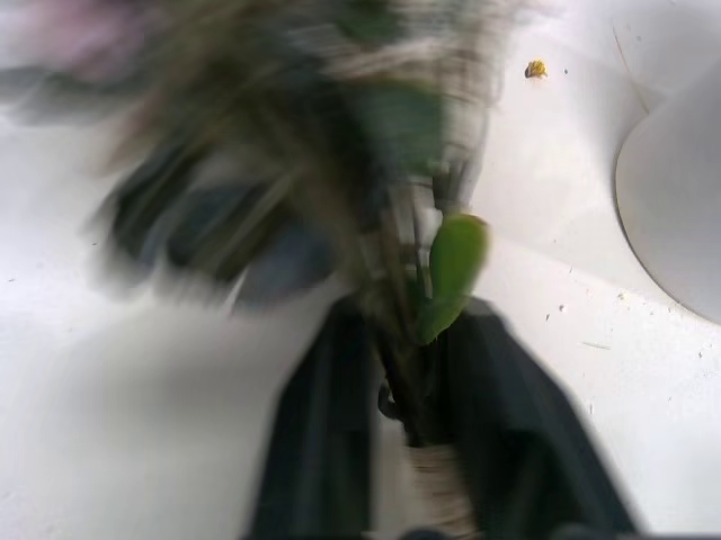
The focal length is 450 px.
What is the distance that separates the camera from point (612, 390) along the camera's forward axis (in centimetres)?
13.1

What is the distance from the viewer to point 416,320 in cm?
7.8

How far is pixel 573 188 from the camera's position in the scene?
0.153 m

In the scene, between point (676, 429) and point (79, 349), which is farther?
point (676, 429)

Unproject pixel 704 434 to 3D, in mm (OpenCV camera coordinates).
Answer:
(104, 50, 133)

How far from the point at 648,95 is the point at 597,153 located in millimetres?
44

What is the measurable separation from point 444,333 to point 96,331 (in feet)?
0.274

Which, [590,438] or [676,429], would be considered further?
[676,429]

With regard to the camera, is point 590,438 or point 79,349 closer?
point 590,438

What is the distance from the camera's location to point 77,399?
0.102m

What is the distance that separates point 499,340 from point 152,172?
0.083 meters

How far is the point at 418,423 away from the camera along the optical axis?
7.9 cm

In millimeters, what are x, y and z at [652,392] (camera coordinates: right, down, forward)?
(89, 37, 134)

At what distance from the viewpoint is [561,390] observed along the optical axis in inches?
2.83

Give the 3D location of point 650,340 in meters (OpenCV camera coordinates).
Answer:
(0.092, 0.022, 0.140)

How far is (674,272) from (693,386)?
0.036m

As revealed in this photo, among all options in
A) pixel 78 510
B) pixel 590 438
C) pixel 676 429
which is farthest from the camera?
pixel 676 429

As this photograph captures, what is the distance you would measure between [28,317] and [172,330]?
35 millimetres

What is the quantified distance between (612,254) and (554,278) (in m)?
0.026

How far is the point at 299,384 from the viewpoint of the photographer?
7.0cm

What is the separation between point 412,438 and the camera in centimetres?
8.2

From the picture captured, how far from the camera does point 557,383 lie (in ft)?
0.237

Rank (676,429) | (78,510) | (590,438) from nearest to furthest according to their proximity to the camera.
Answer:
1. (590,438)
2. (78,510)
3. (676,429)
